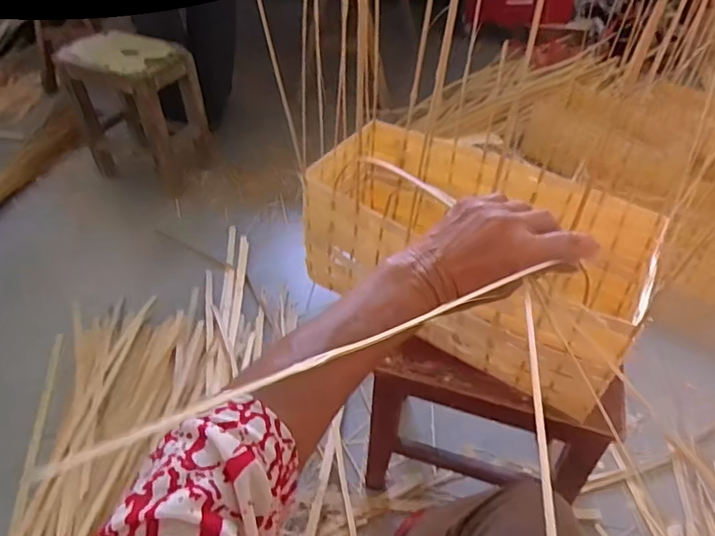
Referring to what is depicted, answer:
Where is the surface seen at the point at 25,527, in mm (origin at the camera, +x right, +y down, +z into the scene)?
(-570, 445, 885)

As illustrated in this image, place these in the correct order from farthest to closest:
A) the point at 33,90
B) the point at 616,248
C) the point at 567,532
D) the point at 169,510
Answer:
the point at 33,90, the point at 616,248, the point at 567,532, the point at 169,510

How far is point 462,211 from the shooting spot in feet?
1.29

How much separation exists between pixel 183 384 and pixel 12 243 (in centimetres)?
83.1

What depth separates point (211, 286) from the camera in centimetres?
128.2

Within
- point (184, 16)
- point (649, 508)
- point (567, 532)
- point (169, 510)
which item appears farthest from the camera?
point (184, 16)

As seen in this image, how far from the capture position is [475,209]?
389mm

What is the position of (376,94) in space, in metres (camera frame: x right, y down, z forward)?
(0.071, -0.652, 1.937)

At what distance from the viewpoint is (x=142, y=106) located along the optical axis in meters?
1.33

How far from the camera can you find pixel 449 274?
0.38 metres

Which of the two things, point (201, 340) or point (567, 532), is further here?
point (201, 340)

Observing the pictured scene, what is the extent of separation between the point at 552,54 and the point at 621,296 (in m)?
1.80

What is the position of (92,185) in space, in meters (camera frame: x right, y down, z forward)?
(-0.827, -0.257, 1.610)

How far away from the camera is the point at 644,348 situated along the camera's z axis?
1166 millimetres

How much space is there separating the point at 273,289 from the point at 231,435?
1031 mm

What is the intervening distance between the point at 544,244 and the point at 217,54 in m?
1.57

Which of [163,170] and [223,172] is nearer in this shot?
[163,170]

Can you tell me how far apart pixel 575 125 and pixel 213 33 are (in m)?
1.18

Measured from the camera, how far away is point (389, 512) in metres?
0.92

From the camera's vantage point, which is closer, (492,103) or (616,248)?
(616,248)

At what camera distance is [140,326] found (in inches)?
46.62

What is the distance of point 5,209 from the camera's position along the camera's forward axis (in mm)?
1506

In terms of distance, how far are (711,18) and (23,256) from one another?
8.373 ft
